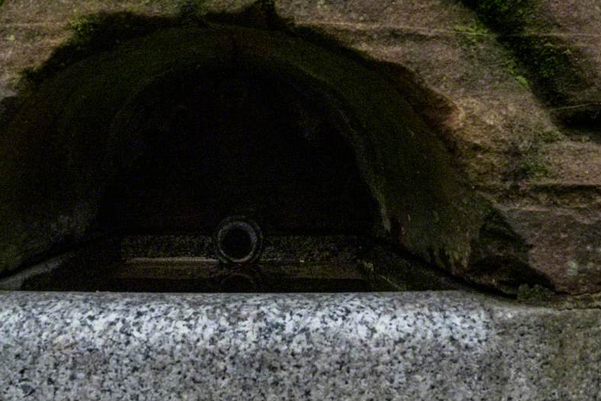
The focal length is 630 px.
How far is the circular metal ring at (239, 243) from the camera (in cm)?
119.1
